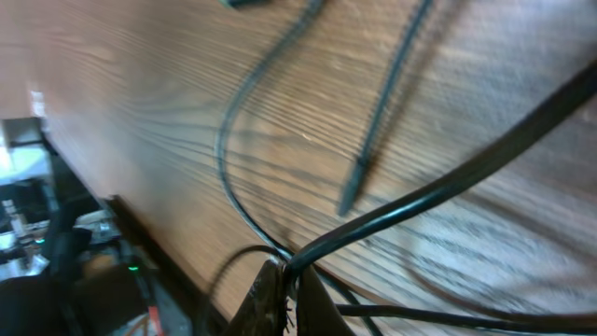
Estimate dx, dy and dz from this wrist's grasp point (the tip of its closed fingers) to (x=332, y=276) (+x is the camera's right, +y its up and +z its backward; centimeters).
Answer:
(2.2, -3.1, -8.5)

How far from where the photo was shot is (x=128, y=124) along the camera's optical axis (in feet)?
1.105

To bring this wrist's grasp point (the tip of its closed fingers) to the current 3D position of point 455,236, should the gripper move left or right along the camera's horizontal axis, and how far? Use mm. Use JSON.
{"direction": "right", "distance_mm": 67}

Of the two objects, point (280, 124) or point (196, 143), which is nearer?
point (280, 124)

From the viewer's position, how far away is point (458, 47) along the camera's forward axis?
0.109m

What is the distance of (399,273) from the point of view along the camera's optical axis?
0.486 ft

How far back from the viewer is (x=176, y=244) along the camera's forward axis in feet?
1.069

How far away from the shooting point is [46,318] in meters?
0.250

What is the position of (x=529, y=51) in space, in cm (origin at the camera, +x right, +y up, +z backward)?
(7.5, 3.7, -9.6)

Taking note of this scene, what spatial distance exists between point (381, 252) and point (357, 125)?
2.55 inches

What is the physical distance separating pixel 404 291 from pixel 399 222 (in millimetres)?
37

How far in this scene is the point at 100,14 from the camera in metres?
0.317

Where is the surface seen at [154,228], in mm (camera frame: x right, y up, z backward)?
(-170, -74, -361)

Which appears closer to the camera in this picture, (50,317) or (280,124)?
(280,124)

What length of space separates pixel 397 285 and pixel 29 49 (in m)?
0.773

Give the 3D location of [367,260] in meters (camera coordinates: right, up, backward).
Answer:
(0.038, -0.050, -0.159)

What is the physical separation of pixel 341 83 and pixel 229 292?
0.215 meters

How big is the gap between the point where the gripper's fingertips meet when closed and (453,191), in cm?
7.2

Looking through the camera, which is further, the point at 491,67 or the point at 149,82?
the point at 149,82

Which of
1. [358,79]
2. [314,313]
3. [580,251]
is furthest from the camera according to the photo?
[358,79]

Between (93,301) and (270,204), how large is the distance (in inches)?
8.85

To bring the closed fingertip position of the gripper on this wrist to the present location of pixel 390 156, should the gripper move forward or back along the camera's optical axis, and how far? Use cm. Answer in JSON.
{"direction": "forward", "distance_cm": 4.2}

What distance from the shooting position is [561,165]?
0.098m

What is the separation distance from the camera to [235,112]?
20.3 cm

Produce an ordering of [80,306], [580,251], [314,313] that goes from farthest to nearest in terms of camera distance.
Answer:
1. [80,306]
2. [580,251]
3. [314,313]

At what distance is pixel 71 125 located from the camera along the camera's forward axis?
1.678ft

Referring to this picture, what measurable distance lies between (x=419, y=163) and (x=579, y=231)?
0.056 m
